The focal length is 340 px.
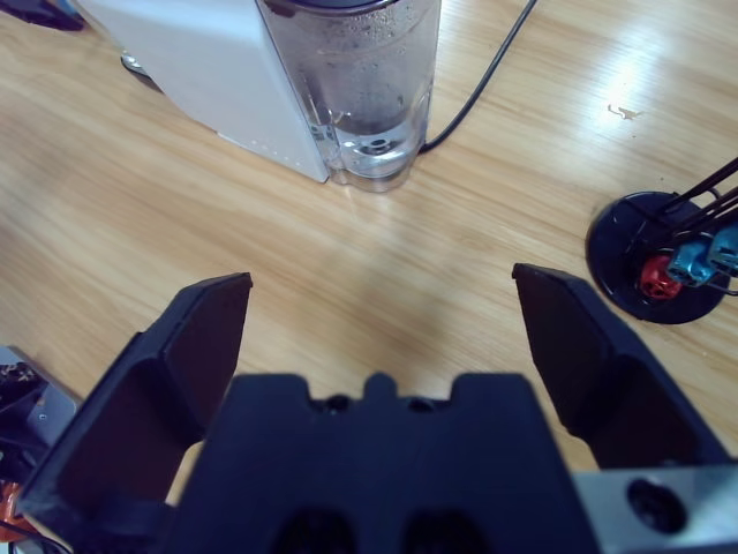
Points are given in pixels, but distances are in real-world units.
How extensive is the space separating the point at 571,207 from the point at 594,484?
300 mm

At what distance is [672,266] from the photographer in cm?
21.8

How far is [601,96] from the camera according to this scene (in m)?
0.315

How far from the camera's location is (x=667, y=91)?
310mm

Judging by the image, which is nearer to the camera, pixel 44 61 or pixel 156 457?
pixel 156 457

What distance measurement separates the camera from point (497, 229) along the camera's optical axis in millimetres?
295

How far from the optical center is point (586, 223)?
290mm

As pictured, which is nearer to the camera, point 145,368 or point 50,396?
point 145,368

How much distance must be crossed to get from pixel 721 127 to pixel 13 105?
2.442 feet

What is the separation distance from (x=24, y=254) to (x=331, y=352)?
327 millimetres

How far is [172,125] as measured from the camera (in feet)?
1.140

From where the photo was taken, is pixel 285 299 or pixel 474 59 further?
pixel 474 59

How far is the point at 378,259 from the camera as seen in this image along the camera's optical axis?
11.71 inches

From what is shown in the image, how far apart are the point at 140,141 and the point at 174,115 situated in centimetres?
4.3

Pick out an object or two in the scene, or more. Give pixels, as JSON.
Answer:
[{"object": "black cable", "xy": [487, 76]}]

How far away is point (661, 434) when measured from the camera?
0.063 meters

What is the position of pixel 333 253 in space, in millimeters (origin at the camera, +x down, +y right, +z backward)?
(-35, -39, -302)

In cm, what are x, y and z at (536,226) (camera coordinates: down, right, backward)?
(-5.6, 13.6, -29.3)
